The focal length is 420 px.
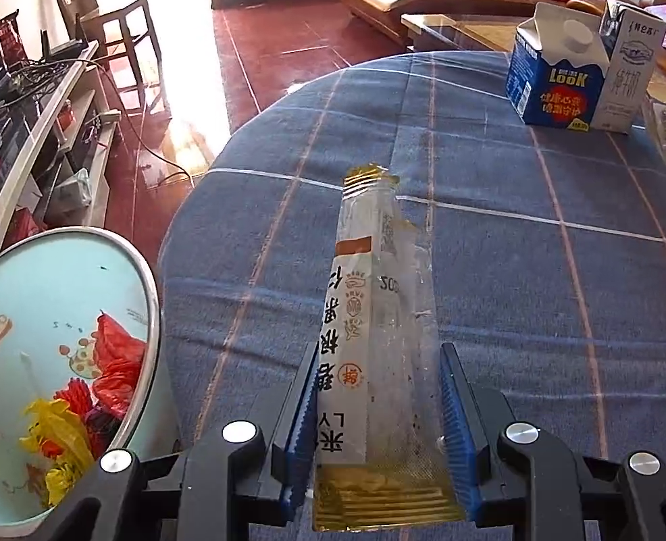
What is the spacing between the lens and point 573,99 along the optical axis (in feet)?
1.018

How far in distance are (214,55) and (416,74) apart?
220.3 cm

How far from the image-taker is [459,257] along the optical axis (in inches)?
9.12

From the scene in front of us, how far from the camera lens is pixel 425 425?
0.097 m

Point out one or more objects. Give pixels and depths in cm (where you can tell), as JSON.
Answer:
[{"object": "long clear snack wrapper", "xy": [378, 321]}, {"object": "counter", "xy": [513, 228], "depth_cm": 24.7}, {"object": "pale green bin", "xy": [7, 349]}]

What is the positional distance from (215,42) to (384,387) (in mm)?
2756

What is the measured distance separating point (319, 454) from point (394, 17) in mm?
2063

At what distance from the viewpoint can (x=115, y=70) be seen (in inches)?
80.98

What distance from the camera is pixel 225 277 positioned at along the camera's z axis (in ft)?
0.718

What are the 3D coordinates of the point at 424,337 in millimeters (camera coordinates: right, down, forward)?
(25, 18, 110)

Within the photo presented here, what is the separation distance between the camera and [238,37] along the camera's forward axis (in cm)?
233.8

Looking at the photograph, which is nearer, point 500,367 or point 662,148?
point 500,367

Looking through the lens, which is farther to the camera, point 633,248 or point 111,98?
point 111,98

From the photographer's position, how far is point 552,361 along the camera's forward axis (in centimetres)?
18.4

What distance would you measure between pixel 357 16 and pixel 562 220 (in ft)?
8.442

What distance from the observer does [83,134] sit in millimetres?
1144

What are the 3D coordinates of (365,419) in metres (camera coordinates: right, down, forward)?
(0.007, 0.036, 0.096)

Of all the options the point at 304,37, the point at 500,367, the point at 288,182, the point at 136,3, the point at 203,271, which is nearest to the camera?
the point at 500,367
